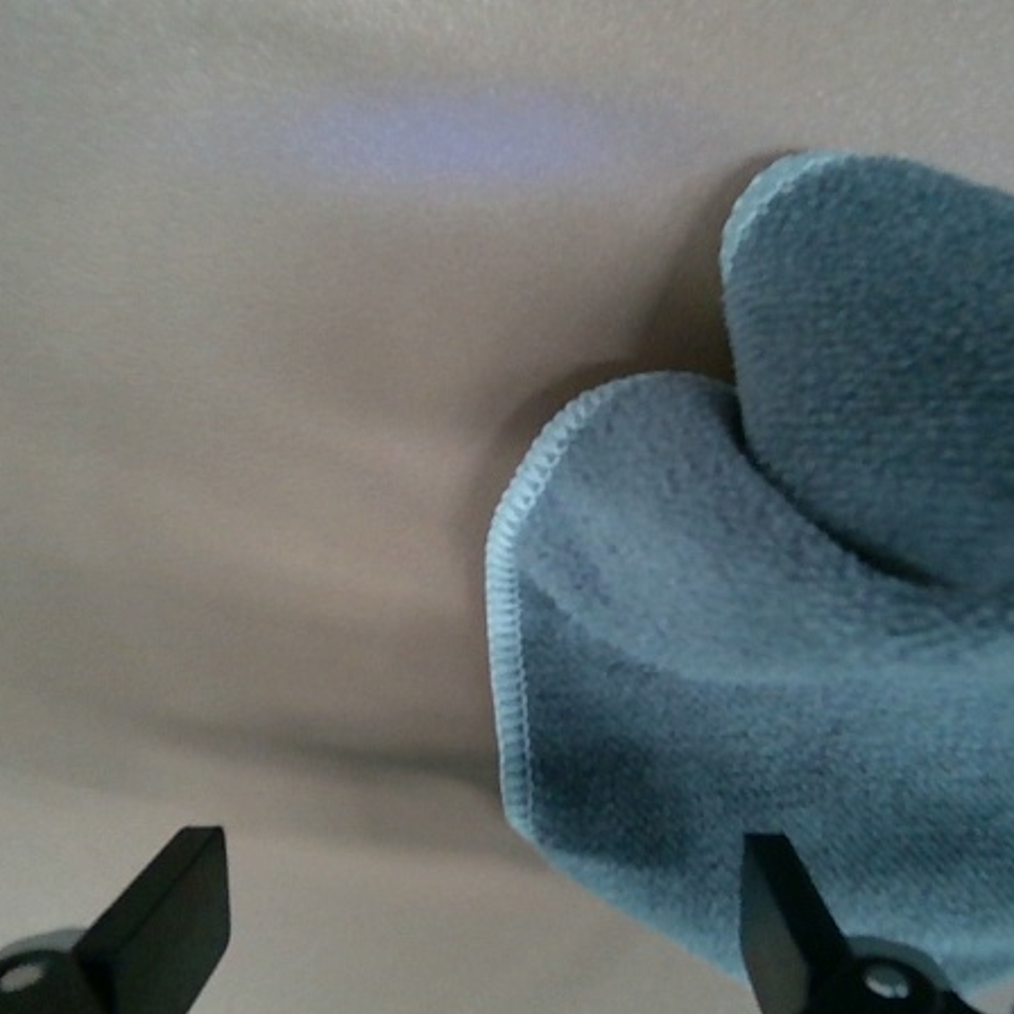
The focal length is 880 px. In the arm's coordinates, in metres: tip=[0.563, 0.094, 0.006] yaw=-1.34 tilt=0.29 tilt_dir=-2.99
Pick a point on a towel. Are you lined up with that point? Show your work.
Towel: at (911, 600)
Spot straight below the gripper: (497, 805)
Error right in the picture ≈ 0.056 m
Error up in the picture ≈ 0.069 m
Picture right, in the arm's axes = (cos(yaw), sin(yaw)) = (cos(-1.34), sin(-1.34)) = (0.229, -0.973)
Picture up, in the arm's axes = (-sin(yaw), cos(yaw)) = (0.973, 0.229)
Move = error right * picture right + error up * picture up = 0.056 * (0.229, -0.973) + 0.069 * (0.973, 0.229) = (0.080, -0.039) m
New position = tip + move = (0.563, 0.094) + (0.080, -0.039) = (0.643, 0.055) m
Length of the move = sqrt(0.080^2 + (-0.039)^2) = 0.089 m
Lined up (within 0.02 m)? 0.089 >= 0.02, so no
